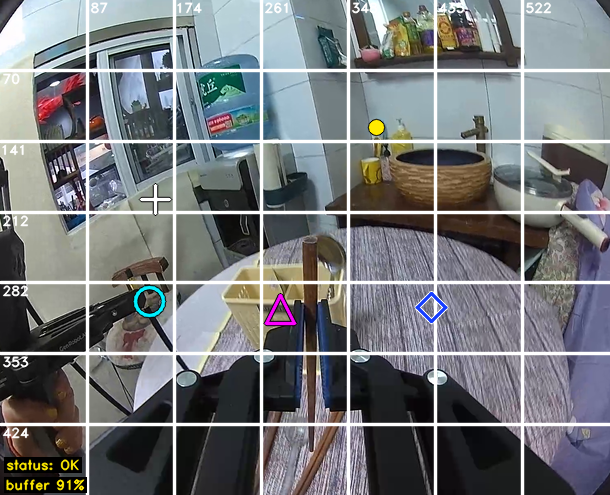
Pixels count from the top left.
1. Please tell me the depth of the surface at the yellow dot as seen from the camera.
43.0 inches
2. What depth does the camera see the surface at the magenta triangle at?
10.7 inches
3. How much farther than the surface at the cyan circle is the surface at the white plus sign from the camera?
4.9 inches
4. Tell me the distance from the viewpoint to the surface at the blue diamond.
15.5 inches
